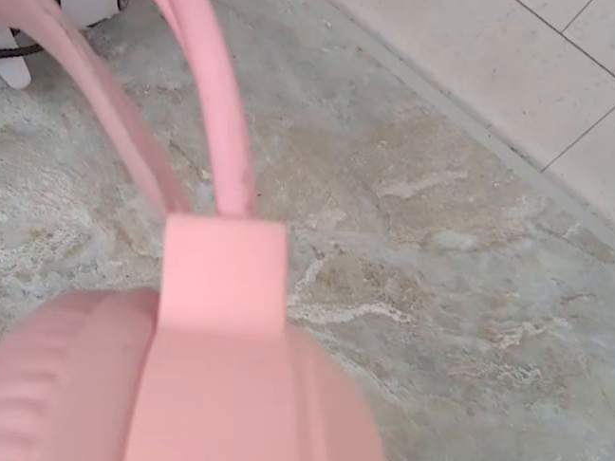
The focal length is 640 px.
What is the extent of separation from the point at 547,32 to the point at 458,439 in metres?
0.266

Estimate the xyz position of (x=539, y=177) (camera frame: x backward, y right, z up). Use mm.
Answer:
(-514, 172, 35)

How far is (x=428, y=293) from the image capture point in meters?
0.414

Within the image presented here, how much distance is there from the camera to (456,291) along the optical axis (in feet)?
1.391

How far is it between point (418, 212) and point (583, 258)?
0.425ft

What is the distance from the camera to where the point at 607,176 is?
51.0cm

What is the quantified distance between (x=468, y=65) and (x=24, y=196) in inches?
13.34

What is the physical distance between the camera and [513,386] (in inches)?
16.05

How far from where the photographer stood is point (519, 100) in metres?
0.507

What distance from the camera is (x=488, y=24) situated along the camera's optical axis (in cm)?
48.4

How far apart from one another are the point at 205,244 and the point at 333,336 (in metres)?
0.307

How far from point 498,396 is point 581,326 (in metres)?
0.089

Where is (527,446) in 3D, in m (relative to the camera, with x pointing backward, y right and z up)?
(-0.393, 0.127, -0.121)

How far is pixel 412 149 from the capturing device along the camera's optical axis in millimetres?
464

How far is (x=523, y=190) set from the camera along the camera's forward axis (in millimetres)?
486

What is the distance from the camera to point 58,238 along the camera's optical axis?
33.8 cm

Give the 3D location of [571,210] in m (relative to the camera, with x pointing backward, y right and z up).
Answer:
(-0.511, 0.194, 0.012)
